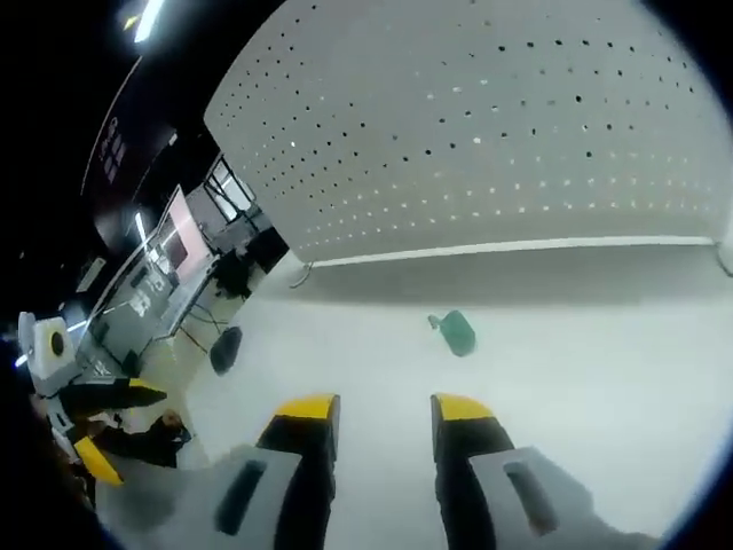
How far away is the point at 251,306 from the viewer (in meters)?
0.473

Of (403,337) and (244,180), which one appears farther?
(244,180)

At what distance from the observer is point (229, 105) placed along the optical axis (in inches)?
8.97

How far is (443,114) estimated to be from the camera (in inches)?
6.66

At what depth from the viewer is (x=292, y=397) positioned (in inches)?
9.15

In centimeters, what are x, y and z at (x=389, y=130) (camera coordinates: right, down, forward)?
(0.7, -14.6, 20.1)

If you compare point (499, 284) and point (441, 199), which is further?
point (441, 199)

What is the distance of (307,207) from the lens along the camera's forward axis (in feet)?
1.091

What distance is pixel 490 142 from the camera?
0.560ft

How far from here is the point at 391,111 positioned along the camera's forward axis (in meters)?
0.185

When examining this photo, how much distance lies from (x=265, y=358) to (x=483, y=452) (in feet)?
1.059

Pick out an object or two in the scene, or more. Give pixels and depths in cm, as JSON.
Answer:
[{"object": "loose green hook", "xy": [457, 332], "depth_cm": 19.2}]

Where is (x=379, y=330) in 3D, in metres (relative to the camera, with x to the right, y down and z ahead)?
(-0.003, 0.051, 0.251)

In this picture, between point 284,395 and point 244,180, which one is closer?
point 284,395

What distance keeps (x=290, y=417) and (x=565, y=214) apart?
0.265 metres

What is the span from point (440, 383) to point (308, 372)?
0.491 ft

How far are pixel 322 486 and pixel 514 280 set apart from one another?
0.743 feet

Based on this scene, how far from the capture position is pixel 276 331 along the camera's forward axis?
34.7cm
